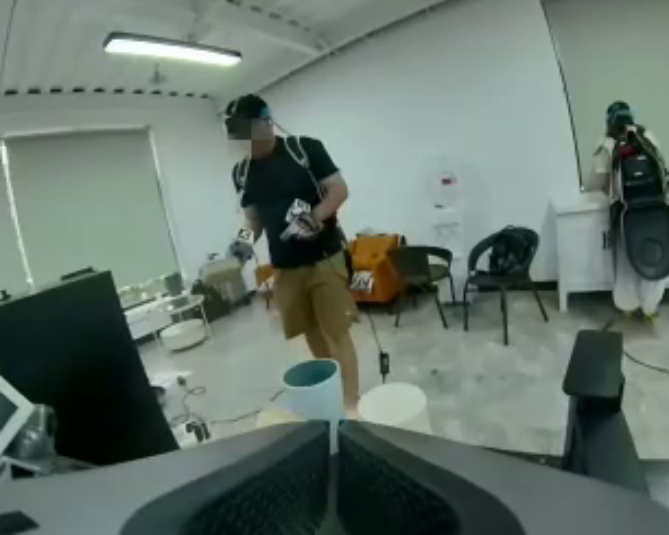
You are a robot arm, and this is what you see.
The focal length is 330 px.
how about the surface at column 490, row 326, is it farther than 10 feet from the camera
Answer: No.
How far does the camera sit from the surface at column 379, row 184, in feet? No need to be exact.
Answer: Approximately 10 feet.
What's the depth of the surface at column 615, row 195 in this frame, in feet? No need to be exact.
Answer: Approximately 5 feet.
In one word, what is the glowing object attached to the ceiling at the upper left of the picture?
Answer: Light
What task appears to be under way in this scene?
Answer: A person wearing a headset and a backpack appears to be operating or testing handheld devices fitted with printed markers.
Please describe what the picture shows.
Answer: The picture shows a white-walled room in which a person in a black shirt and tan shorts wears a headset and holds devices with printed markers, while another person with a large backpack stands at the right near a white cabinet, with chairs and bins also in view.
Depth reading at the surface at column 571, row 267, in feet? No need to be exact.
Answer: Approximately 7 feet.
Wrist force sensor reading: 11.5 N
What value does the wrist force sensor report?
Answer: The wrist force sensor reports 11.5 N.
